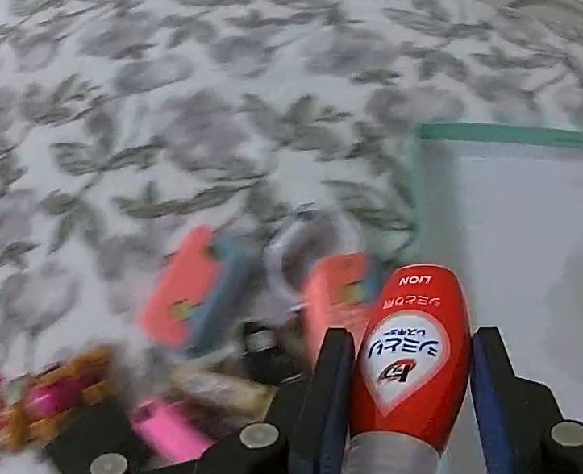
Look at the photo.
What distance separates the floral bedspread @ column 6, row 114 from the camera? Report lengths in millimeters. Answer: 373mm
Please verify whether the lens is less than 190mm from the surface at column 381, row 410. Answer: Yes
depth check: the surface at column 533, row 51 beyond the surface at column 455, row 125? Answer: Yes
